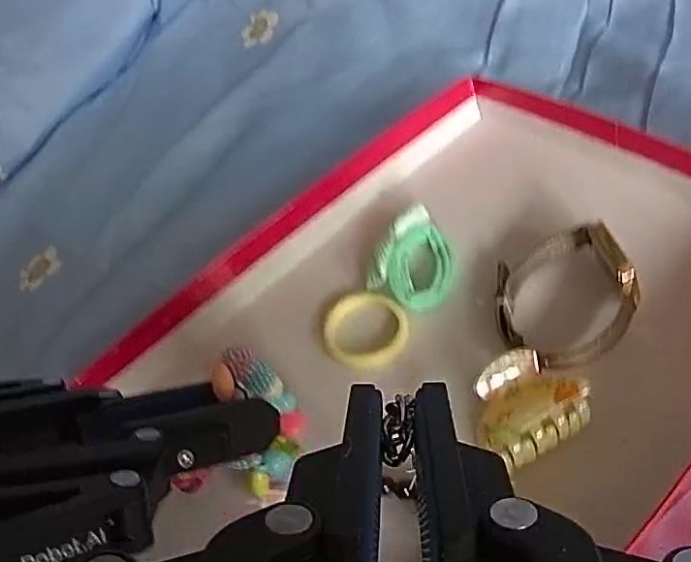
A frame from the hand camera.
Where along the depth axis is the point at x=132, y=11, counting from the camera (mm)? Reply in plain English.
=> Looks like 665mm.
Is it the case that the point at x=336, y=33 is closer to the camera than the point at x=683, y=543?
=> no
Estimate the true distance between the point at x=431, y=42 and the point at x=251, y=45. Report lengths in mm. Reply in plain English.
=> About 197mm apart.
How much extra distance from the camera does the point at x=431, y=42 have compared with the point at x=403, y=296 (mm)? Reply in plain English.
=> The point at x=431, y=42 is 179mm farther back.
How far is the point at x=251, y=45 beyond the point at x=601, y=1 as seen from the camera (mm)? Reply in plain English.
=> Something like 178mm.
